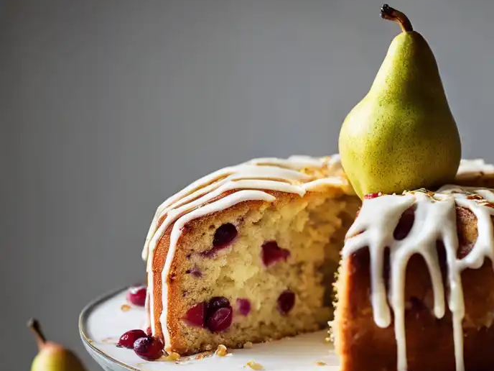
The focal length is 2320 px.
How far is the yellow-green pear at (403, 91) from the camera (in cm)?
115.3
